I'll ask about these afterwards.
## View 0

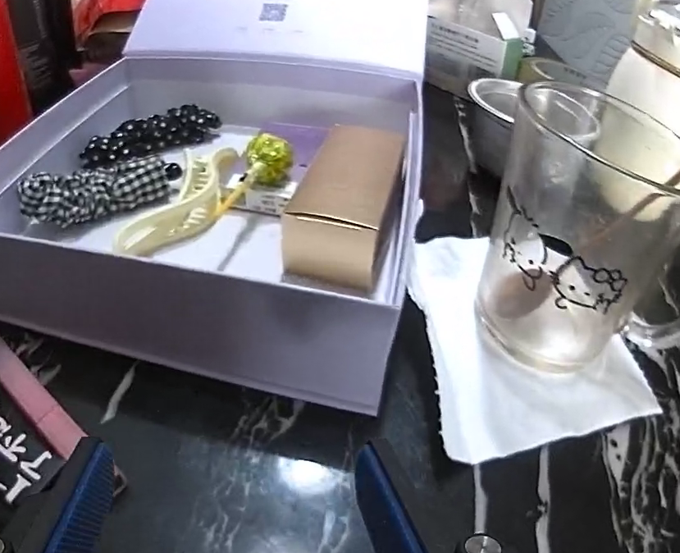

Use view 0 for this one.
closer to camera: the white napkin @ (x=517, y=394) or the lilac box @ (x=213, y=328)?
lilac box
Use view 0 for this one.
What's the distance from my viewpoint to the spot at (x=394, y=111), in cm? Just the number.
33.6
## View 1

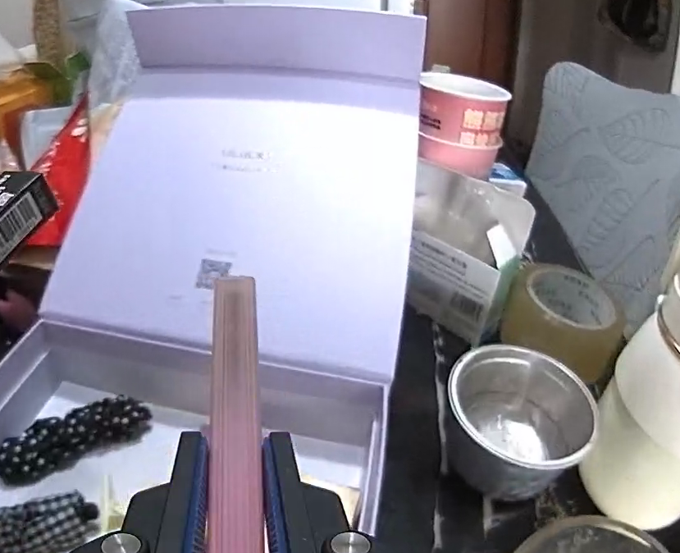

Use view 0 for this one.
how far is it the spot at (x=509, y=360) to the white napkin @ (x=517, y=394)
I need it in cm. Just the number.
1.8
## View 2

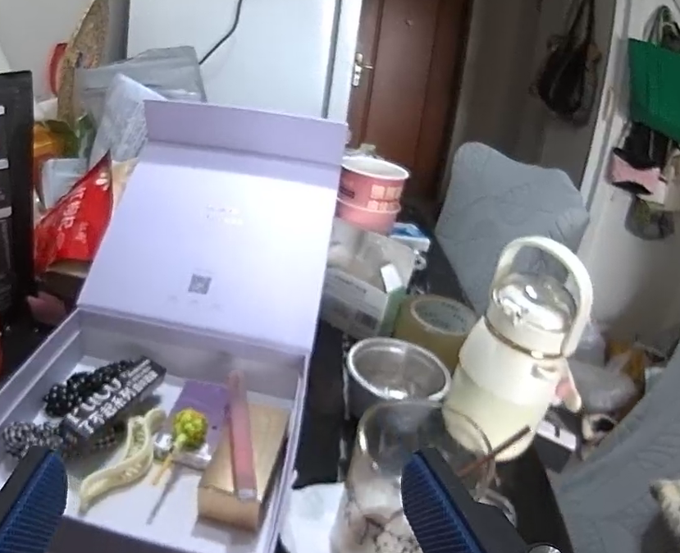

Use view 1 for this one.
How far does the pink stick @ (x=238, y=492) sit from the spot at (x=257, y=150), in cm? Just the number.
25.9
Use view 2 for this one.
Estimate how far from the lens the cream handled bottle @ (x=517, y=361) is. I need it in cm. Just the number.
38.7
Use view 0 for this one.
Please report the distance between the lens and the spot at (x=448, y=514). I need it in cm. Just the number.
16.8
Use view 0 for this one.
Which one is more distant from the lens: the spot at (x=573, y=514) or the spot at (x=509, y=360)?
spot at (x=509, y=360)
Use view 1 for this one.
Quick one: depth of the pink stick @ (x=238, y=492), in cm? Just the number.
10.5
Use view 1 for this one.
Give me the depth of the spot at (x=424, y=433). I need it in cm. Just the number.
31.5
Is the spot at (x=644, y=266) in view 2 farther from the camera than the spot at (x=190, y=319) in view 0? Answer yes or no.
yes
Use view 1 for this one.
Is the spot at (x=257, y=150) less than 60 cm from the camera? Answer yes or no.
yes
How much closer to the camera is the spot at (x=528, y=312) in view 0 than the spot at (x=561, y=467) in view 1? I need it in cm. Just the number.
3.1
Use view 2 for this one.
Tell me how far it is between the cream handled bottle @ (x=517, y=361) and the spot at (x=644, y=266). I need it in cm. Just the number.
194.1
